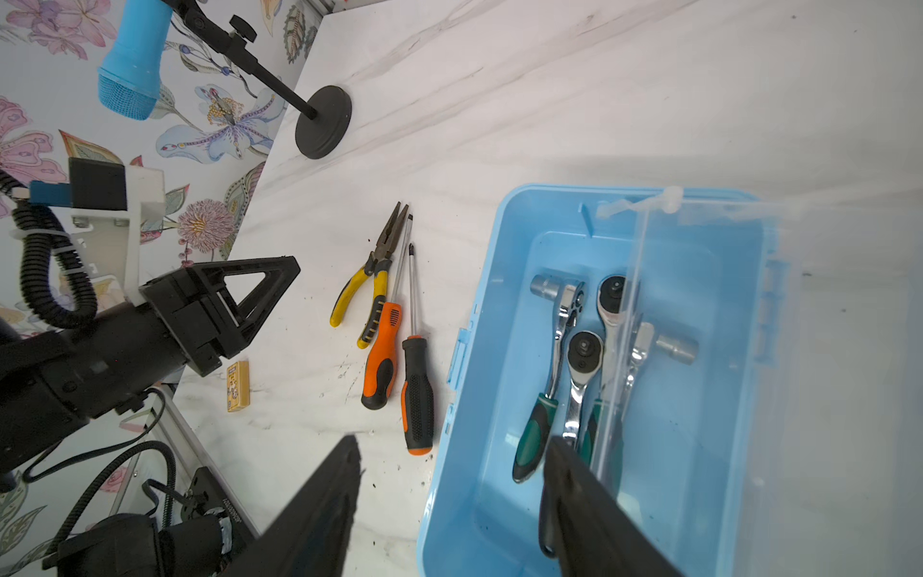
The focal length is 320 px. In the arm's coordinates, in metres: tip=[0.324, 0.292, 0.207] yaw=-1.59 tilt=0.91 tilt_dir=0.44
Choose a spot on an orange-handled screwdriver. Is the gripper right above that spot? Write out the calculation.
Orange-handled screwdriver: at (382, 359)
Where the gripper would land: (564, 413)
Gap right in the image ≈ -0.170 m
Gap up in the image ≈ 0.043 m
Image right, in the arm's axes = (cos(yaw), sin(yaw)) = (cos(-1.59), sin(-1.59)) = (-0.019, -1.000)
Image up, in the arm's axes = (-sin(yaw), cos(yaw)) = (1.000, -0.019)
Move = gap right · image right + gap up · image up = -0.170 · (-0.019, -1.000) + 0.043 · (1.000, -0.019) = (0.046, 0.169) m
New position = tip + move = (0.324, 0.292) + (0.046, 0.169) = (0.370, 0.461) m
Distance to move = √(0.046² + 0.169²) = 0.175 m
Lined up (within 0.02 m)? 0.175 ≥ 0.02, so no
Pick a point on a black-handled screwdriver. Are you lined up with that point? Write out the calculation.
Black-handled screwdriver: at (417, 394)
Where the gripper would land: (564, 413)
Gap right in the image ≈ -0.125 m
Gap up in the image ≈ 0.013 m
Image right, in the arm's axes = (cos(yaw), sin(yaw)) = (cos(-1.59), sin(-1.59)) = (-0.019, -1.000)
Image up, in the arm's axes = (-sin(yaw), cos(yaw)) = (1.000, -0.019)
Move = gap right · image right + gap up · image up = -0.125 · (-0.019, -1.000) + 0.013 · (1.000, -0.019) = (0.015, 0.125) m
New position = tip + move = (0.324, 0.292) + (0.015, 0.125) = (0.339, 0.417) m
Distance to move = √(0.015² + 0.125²) = 0.126 m
Lined up (within 0.02 m)? 0.126 ≥ 0.02, so no
